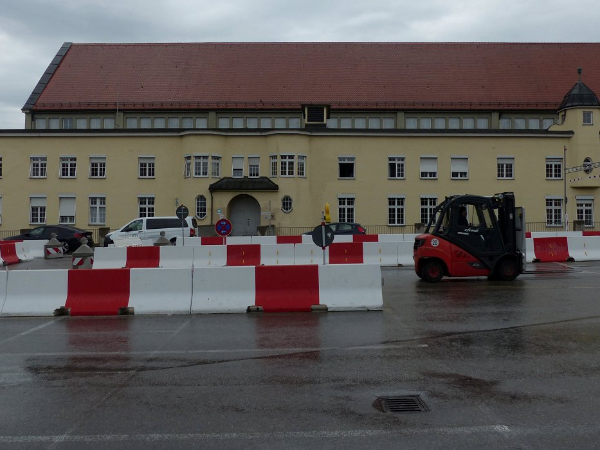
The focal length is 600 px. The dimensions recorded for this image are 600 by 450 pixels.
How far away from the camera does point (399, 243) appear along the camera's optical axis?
2235cm

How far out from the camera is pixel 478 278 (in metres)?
17.0

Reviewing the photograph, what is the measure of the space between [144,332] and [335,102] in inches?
1581

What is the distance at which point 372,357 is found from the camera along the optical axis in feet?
24.9

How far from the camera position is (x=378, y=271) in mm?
11627

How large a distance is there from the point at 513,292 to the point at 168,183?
30895mm

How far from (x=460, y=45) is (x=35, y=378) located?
51367 millimetres

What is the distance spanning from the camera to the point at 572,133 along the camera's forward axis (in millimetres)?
41121

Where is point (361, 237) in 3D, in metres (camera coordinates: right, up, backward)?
(2.83, -0.58, -27.59)

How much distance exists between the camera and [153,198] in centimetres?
4093

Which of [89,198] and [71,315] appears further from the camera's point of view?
[89,198]

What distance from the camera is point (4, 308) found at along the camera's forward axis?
37.3 feet

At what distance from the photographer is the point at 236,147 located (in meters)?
40.8

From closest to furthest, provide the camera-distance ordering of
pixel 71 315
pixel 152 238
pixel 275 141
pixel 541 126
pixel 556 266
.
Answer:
pixel 71 315
pixel 556 266
pixel 152 238
pixel 275 141
pixel 541 126

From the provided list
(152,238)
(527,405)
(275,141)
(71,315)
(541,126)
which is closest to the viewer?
(527,405)

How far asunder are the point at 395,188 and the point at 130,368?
35.0 metres

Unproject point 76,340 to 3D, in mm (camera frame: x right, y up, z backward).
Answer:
(-3353, -1730, -9024)

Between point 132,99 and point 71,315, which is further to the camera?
point 132,99

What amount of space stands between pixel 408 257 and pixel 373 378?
16.0 m

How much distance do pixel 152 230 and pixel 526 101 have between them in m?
32.9

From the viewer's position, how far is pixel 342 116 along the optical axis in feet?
157

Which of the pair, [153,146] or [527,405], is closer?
[527,405]

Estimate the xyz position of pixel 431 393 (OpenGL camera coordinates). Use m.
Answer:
(1.33, -1.70, -5.99)
